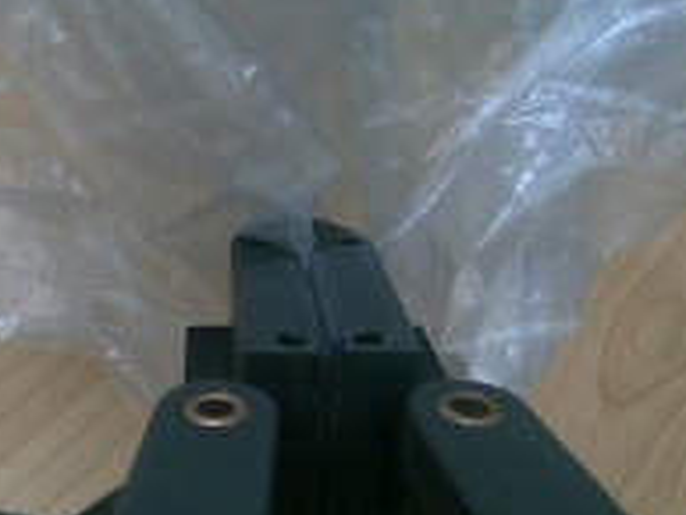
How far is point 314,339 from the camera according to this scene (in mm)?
84

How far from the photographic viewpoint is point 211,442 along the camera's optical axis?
6.8 centimetres

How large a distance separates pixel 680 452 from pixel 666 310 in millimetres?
46

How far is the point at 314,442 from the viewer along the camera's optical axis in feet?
0.273

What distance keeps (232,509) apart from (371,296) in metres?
0.040

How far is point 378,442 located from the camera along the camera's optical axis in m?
0.084

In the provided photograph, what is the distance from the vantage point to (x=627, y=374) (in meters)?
0.219

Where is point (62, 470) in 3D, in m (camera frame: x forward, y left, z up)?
(0.184, 0.070, -0.053)

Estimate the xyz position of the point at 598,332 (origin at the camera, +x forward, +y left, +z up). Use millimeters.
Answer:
(228, -69, -20)

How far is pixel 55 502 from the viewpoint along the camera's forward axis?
17.8 cm

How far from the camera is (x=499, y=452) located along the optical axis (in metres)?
0.070

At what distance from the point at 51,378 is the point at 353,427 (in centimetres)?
14.4

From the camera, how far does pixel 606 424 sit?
207mm

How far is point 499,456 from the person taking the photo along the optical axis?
0.069 m

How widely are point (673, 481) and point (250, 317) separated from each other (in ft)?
0.489

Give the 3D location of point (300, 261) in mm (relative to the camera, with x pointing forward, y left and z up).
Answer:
(109, 6, 0)
